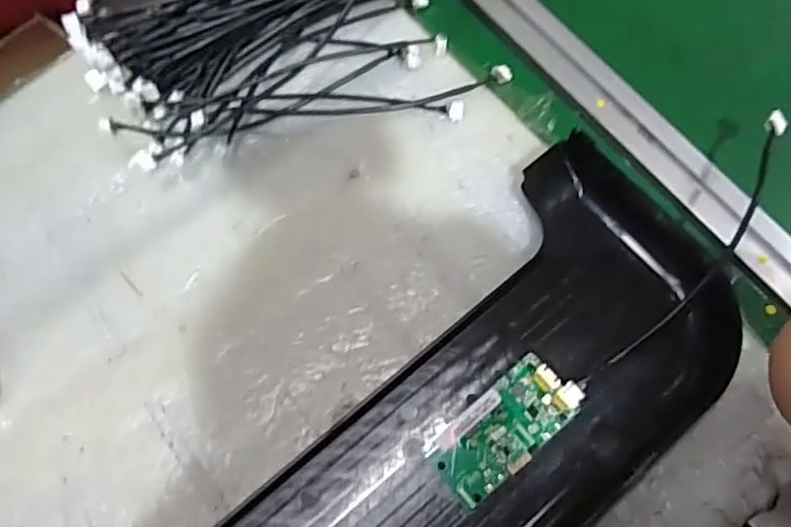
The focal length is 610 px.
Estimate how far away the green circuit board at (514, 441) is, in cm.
38.2
